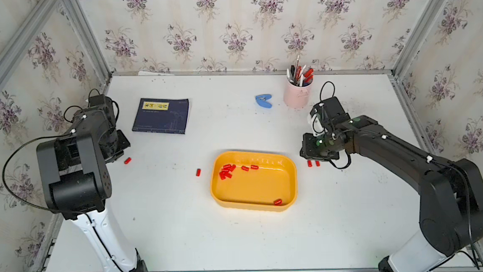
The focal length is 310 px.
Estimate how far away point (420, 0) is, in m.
1.030
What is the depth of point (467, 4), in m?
0.920
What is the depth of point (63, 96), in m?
0.999
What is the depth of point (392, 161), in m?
0.561
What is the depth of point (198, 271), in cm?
78.2
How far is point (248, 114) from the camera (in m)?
1.104
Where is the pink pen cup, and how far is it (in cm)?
(295, 97), 107.7 cm
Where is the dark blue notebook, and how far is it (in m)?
(152, 114), 1.078 m
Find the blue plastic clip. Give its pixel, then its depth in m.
(262, 99), 1.128 m
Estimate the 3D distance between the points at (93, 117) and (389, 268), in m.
0.718
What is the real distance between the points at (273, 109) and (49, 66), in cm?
73.5
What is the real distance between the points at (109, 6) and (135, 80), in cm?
30.7
